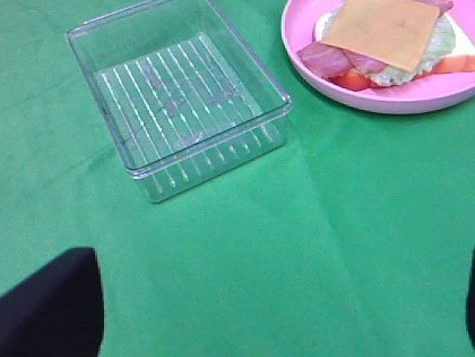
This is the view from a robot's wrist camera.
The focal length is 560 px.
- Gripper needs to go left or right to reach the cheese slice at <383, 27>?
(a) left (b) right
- b
